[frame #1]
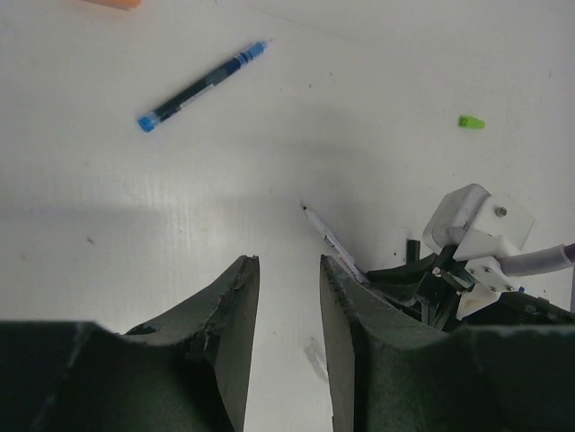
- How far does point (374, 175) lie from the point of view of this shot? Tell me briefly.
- It's roughly 35.3 centimeters from the lens.
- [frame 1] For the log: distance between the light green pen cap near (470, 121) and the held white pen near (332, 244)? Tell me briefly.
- I get 24.8 centimeters.
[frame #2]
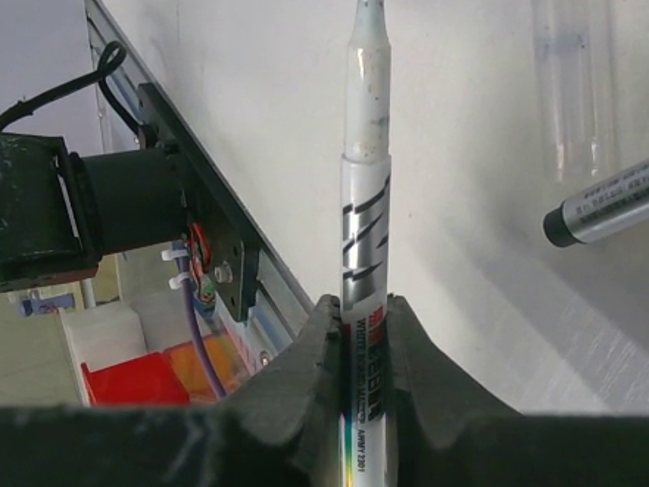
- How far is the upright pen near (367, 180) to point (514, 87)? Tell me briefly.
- 5.1 centimeters
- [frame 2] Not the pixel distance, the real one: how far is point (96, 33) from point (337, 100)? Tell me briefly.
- roughly 45.8 centimeters
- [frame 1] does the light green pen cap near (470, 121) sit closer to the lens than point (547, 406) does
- no
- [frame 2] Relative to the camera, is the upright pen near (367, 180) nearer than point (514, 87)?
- yes
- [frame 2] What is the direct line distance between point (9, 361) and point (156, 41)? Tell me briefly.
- About 233.1 centimeters, straight-line.
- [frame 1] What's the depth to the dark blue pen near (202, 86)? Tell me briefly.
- 24.4 centimeters, roughly.
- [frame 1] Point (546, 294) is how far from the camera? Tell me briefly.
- It's roughly 60.7 centimeters from the lens.
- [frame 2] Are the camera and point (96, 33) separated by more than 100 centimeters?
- no
